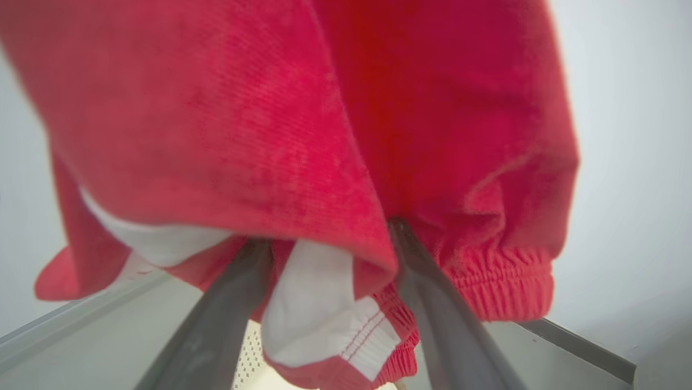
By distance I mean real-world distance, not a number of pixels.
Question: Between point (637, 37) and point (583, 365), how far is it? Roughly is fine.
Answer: 58 centimeters

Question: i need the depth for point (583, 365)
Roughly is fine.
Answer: 51 centimeters

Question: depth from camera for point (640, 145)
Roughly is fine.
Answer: 37 centimeters

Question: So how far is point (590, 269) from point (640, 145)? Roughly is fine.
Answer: 22 centimeters

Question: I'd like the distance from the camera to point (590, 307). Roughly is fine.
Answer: 49 centimeters

